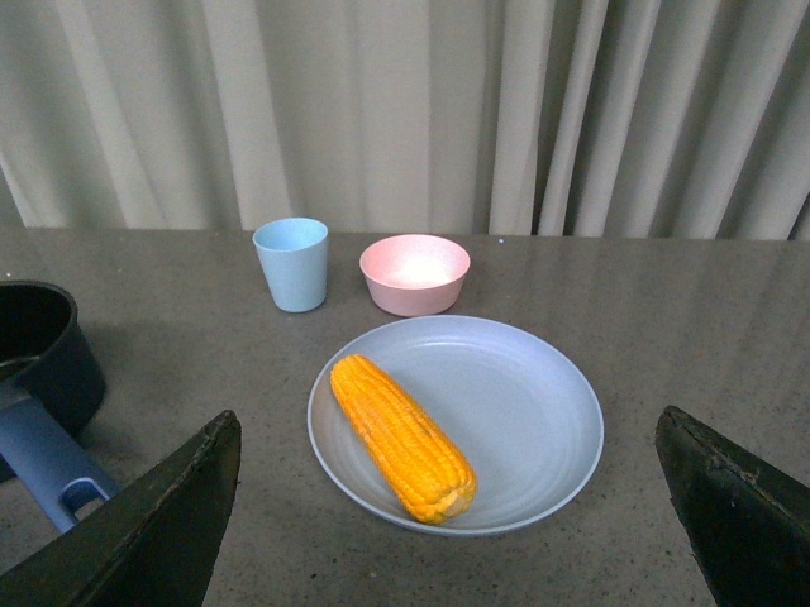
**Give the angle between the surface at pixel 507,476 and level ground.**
0°

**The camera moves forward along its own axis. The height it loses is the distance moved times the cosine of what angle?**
57°

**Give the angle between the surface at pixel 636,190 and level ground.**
85°

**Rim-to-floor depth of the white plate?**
1.0 inches

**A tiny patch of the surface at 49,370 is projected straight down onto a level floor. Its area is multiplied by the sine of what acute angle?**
5°

